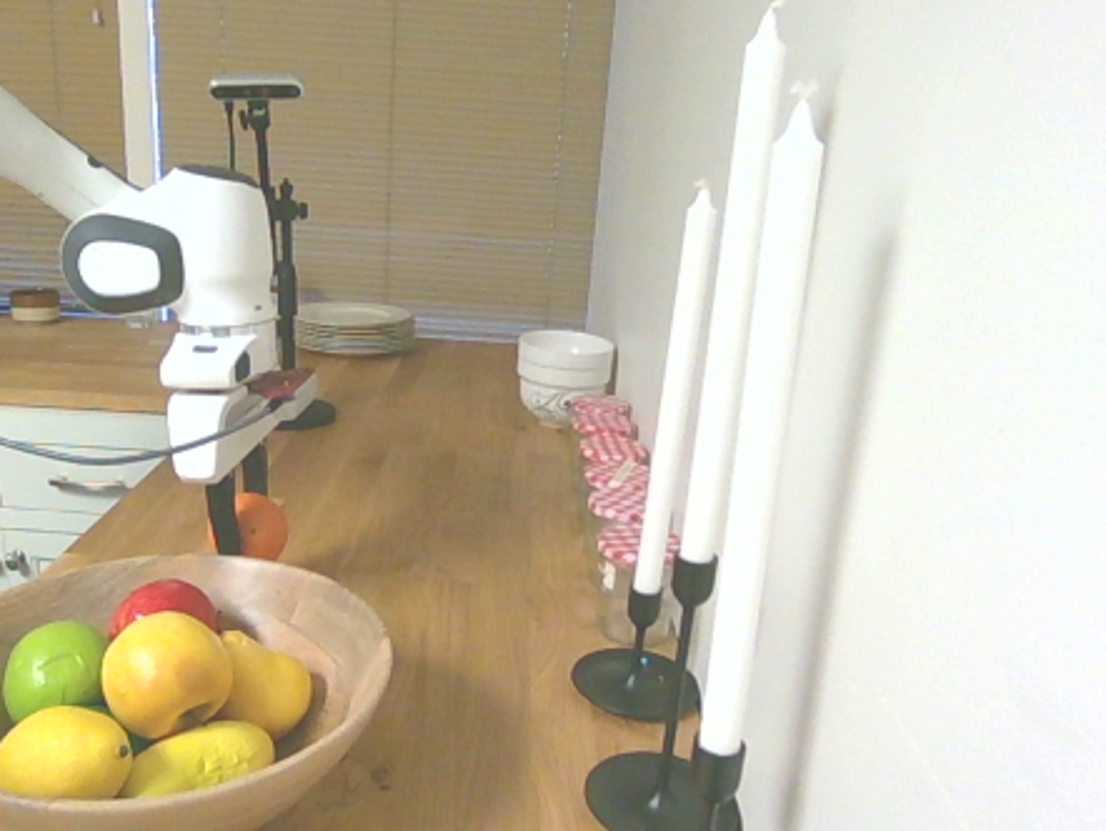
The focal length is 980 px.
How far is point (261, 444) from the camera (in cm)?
95.4
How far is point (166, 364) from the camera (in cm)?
81.9
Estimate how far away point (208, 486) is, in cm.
87.7
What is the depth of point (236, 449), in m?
0.867
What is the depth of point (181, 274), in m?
0.826
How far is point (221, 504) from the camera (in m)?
0.884
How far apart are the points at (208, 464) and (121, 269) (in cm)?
17.8
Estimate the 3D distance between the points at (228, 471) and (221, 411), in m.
0.078
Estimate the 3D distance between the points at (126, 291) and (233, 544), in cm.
24.5
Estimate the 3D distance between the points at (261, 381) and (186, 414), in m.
0.096
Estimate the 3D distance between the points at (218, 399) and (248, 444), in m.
0.094
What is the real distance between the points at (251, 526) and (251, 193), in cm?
32.9
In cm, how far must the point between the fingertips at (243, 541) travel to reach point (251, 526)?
3.1
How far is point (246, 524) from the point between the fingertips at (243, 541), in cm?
3.3
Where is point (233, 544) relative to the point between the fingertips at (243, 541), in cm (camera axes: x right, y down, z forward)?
0.0, -0.2, -4.5
